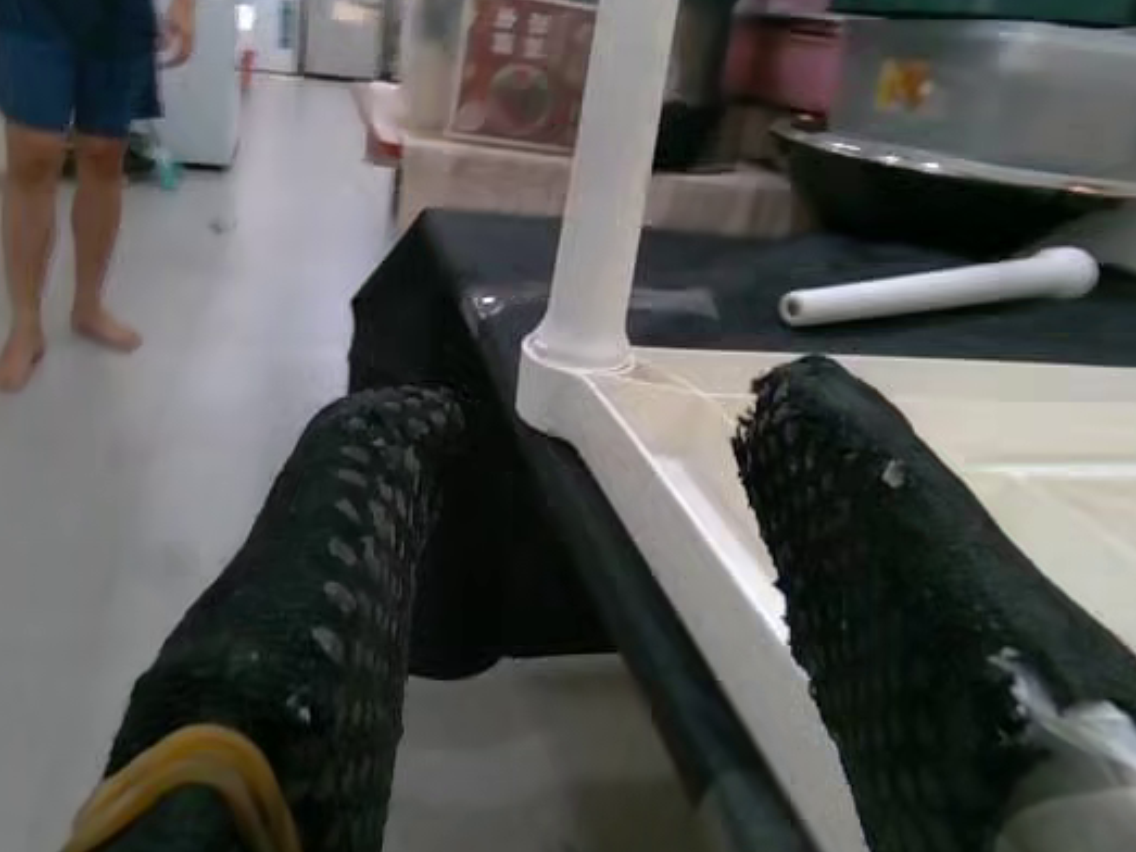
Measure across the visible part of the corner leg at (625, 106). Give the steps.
Real size ≈ 3.2 cm
Opposite edges: (582, 100), (659, 111)
Apparent size = √((659 - 582)² + (111 - 100)²) = 78 px
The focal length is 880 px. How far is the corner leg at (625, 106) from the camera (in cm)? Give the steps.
Depth = focal length × real size / apparent size = 880 × 3.2 / 78 = 36.1 cm
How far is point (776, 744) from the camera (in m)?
0.236
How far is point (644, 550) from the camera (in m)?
0.309
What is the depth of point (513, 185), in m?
1.151
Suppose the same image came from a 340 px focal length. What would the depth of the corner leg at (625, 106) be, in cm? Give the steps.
Depth = focal length × real size / apparent size = 340 × 3.2 / 78 = 13.9 cm
